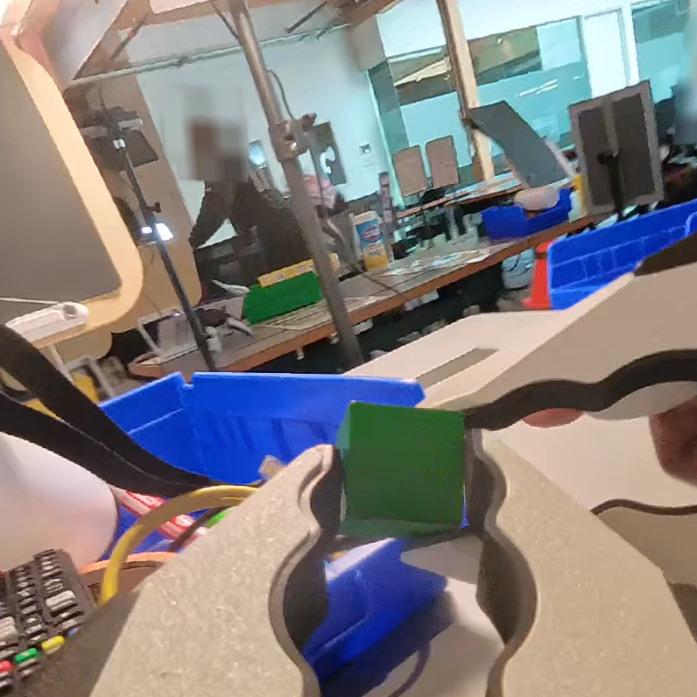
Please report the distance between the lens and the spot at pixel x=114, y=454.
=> 32.7 centimetres
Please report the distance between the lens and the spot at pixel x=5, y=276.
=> 62.5 centimetres
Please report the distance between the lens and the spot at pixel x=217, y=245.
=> 330.8 centimetres
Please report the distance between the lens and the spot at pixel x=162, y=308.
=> 225.5 centimetres
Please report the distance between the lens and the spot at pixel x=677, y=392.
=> 17.4 centimetres
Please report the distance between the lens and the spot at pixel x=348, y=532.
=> 15.2 centimetres
